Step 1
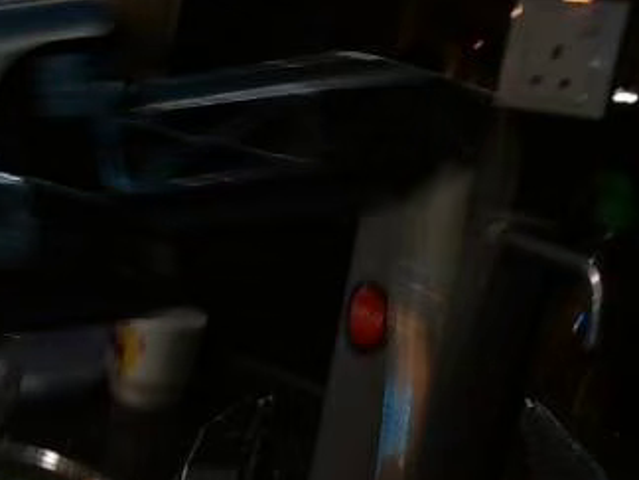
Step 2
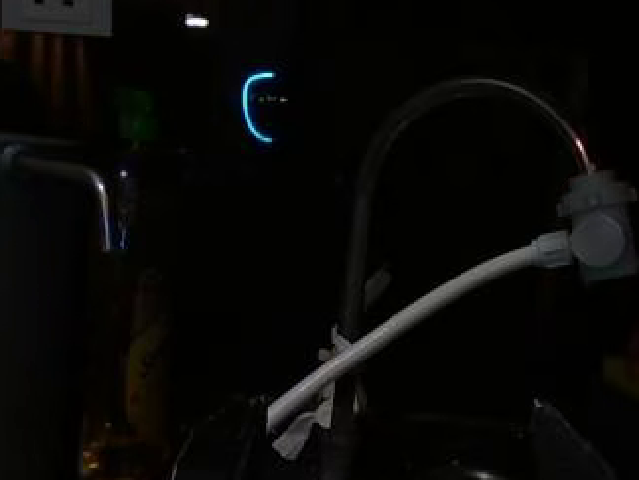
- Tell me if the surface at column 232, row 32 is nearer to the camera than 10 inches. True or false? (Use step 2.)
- false
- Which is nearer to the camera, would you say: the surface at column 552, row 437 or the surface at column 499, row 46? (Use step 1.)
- the surface at column 552, row 437
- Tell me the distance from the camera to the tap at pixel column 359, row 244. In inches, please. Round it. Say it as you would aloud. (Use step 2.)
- twenty-one inches
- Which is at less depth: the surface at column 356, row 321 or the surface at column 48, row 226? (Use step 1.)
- the surface at column 48, row 226
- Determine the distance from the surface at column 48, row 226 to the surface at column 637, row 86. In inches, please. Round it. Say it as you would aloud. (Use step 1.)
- twenty inches
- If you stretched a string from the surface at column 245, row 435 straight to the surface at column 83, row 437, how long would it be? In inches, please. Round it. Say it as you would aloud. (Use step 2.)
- nineteen inches
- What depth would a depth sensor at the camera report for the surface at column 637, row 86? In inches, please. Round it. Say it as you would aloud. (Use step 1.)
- twenty-two inches
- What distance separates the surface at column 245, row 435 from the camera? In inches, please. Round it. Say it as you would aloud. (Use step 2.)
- four inches
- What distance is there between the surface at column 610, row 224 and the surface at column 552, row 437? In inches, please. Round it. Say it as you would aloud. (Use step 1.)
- seventeen inches
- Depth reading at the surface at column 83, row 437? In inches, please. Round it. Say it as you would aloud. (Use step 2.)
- twenty-one inches
